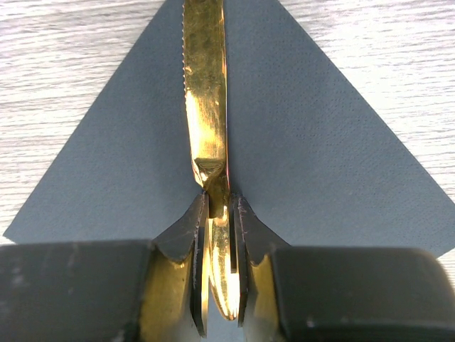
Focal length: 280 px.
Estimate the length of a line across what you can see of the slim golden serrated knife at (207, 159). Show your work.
Physical size: about 1.7 cm
Edges: (191, 160), (227, 158)
Size in the image = sqrt((227 - 191)^2 + (160 - 158)^2) = 36 px
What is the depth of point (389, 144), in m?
0.14
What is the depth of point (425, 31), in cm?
11.3
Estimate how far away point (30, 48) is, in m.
0.12
